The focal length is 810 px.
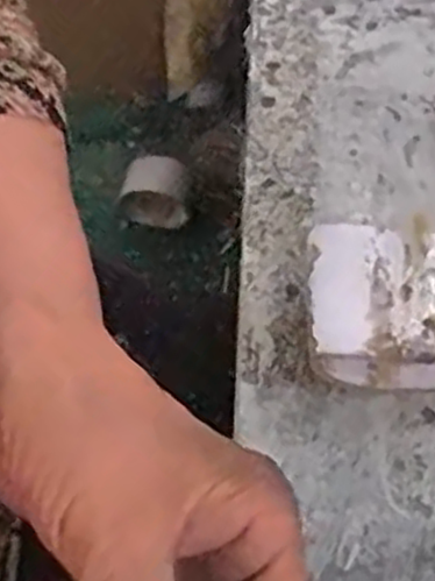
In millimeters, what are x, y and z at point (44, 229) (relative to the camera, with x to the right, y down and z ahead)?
(-55, -20, 271)

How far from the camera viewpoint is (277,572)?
0.757ft

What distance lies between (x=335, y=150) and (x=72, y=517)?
203 mm

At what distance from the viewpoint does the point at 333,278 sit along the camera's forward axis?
273 millimetres

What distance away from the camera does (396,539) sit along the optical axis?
0.278m

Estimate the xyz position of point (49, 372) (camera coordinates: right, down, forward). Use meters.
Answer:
(-0.044, 0.021, 0.229)

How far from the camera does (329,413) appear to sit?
11.82 inches

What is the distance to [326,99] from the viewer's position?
36.8 centimetres

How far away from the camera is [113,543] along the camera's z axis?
208 millimetres

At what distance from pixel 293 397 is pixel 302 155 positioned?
0.111 m

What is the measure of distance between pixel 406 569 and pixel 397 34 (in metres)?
0.245

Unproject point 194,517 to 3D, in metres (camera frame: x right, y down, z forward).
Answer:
(-0.005, 0.060, 0.227)

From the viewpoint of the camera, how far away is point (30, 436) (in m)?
0.229

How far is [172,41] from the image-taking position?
2.581 ft

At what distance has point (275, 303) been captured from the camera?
32.1 centimetres

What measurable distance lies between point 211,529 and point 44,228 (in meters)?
0.109

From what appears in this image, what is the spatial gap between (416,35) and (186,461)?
253 mm
